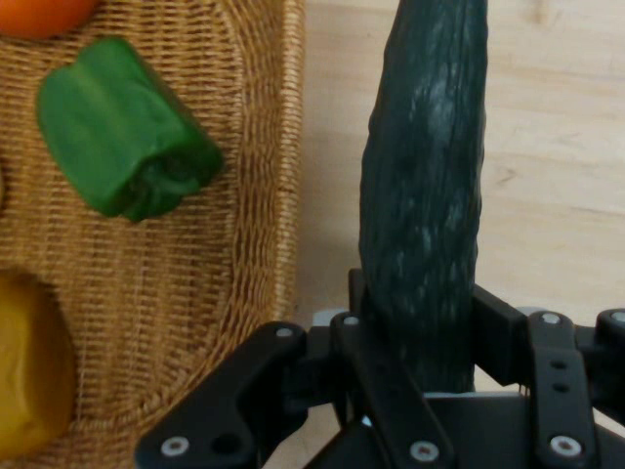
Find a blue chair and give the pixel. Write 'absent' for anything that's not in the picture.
absent
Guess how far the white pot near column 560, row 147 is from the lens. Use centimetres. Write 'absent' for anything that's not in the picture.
absent
